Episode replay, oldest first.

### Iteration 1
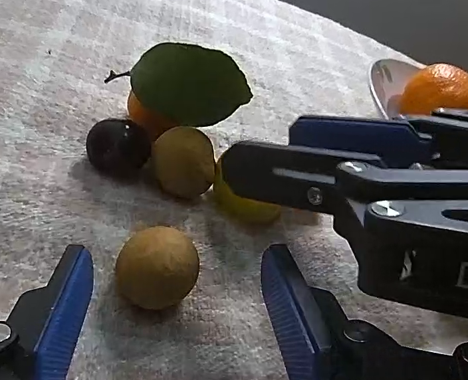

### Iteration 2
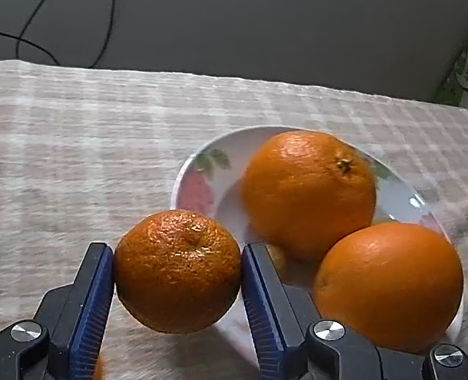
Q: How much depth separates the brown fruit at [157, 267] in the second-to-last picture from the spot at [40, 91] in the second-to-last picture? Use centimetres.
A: 4.5 centimeters
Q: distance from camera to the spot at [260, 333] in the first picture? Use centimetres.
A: 13.6 centimeters

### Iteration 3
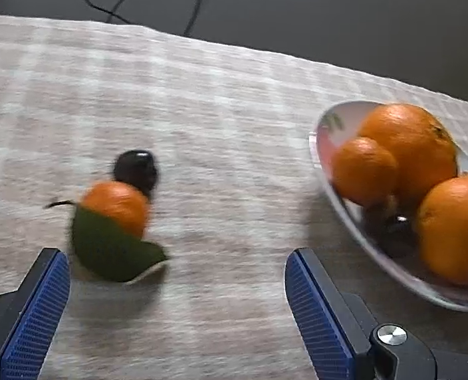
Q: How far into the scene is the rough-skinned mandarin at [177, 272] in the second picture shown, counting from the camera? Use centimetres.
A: 10.9 centimeters

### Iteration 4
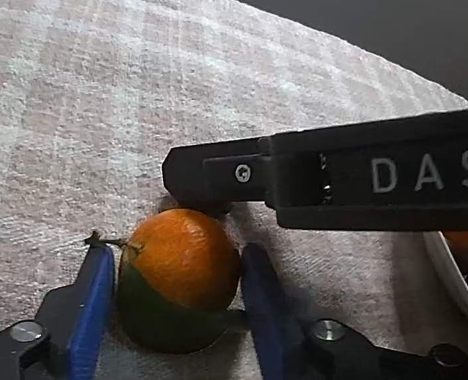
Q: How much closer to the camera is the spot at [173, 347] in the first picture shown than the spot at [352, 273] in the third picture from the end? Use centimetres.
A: 4.3 centimeters
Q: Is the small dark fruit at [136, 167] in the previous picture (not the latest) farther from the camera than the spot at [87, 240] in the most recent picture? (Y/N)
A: Y
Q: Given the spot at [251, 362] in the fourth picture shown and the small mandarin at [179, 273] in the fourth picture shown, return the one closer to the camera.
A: the small mandarin at [179, 273] in the fourth picture shown
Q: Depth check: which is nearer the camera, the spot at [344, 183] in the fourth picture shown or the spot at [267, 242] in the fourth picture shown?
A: the spot at [344, 183] in the fourth picture shown
